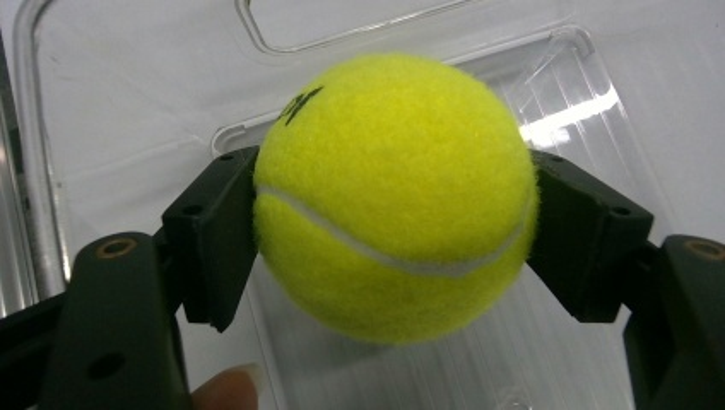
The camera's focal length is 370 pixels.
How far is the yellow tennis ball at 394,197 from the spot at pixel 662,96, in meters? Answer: 0.130
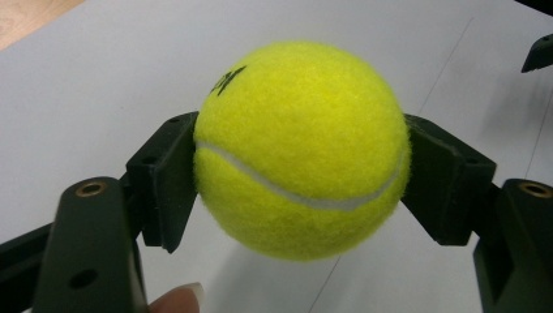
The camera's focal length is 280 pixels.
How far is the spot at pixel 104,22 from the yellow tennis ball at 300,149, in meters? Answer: 0.263
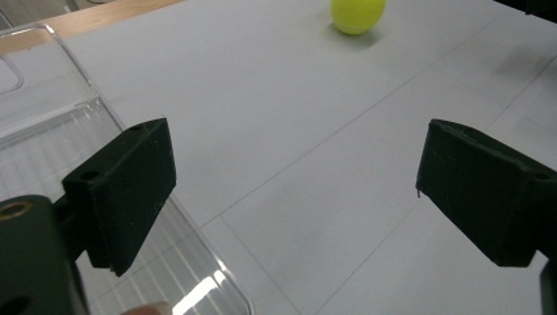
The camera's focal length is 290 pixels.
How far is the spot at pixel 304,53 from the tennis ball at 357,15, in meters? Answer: 0.076
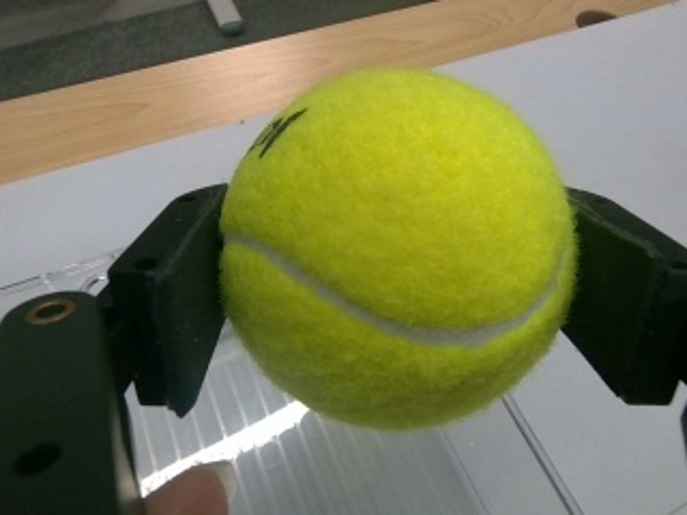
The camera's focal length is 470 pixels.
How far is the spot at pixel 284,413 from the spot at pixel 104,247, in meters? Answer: 0.134
